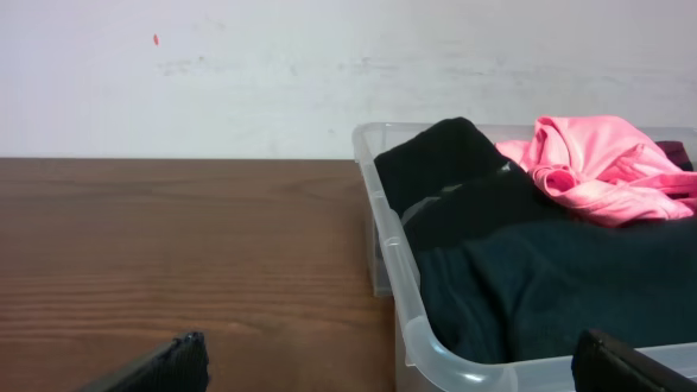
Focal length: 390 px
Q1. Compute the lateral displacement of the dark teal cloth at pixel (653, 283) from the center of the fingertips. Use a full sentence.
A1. Centering the tool tip on the dark teal cloth at pixel (653, 283) calls for a sideways translation of 5.6 inches right.

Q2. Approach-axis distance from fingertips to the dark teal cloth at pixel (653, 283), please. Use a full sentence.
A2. The along-axis distance from the fingertips to the dark teal cloth at pixel (653, 283) works out to 3.6 inches.

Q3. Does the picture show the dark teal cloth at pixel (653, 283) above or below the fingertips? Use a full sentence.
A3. The dark teal cloth at pixel (653, 283) appears above the fingertips in the picture.

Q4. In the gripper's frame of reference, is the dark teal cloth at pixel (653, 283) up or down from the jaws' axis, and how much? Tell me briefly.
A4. It's 1.9 inches down in the gripper's frame.

